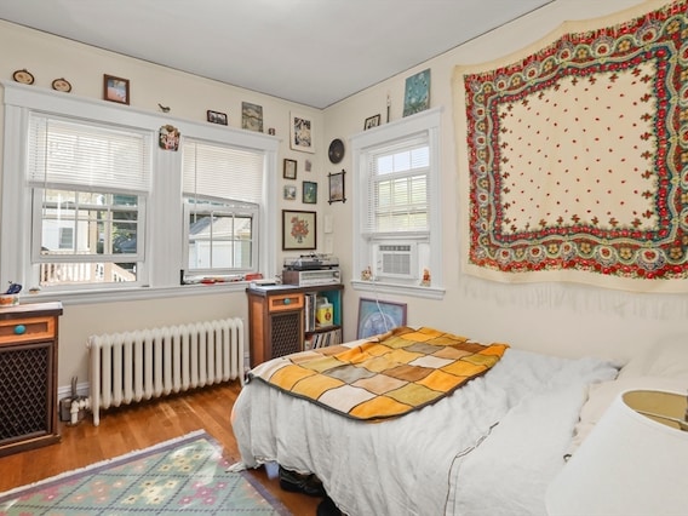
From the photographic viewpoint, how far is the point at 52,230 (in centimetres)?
276

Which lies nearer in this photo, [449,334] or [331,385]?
[331,385]

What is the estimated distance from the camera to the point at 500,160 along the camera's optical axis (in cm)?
252

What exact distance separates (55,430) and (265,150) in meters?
2.61

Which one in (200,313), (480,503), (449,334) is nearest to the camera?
(480,503)

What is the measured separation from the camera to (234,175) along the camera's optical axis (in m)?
3.53

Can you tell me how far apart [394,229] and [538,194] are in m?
1.30

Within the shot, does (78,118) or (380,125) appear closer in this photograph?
(78,118)

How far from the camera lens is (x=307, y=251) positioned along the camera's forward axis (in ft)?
12.9

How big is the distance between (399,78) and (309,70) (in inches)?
29.3

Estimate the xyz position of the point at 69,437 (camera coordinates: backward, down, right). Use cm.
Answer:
(-241, 110, -168)

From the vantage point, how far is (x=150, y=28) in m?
2.60

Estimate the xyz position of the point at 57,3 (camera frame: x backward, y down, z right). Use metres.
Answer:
(-2.34, -1.51, -1.70)

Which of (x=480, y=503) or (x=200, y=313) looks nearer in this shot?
(x=480, y=503)

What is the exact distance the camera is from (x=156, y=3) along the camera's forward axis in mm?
2323

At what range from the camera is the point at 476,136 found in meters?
2.65

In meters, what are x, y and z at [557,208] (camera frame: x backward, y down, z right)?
(-2.24, -0.28, 1.24)

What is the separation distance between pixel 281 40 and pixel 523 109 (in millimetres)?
1697

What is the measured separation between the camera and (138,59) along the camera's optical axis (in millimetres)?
3005

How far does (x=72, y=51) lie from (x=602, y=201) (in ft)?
11.6

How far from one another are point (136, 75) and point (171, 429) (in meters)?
2.58

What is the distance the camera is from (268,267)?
3.70 m

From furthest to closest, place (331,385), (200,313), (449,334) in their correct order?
(200,313) → (449,334) → (331,385)
